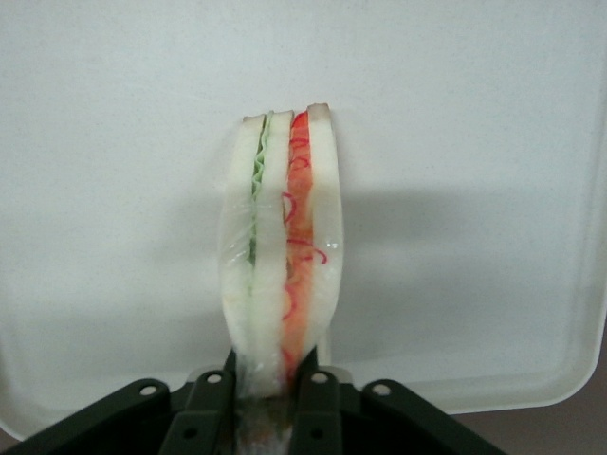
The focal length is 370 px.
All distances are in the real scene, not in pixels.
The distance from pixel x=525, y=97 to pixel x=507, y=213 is 65 mm.
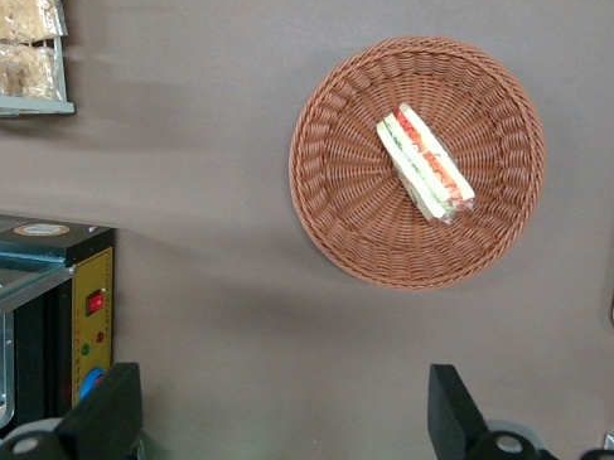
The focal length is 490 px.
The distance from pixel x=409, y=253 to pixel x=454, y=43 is 255 mm.
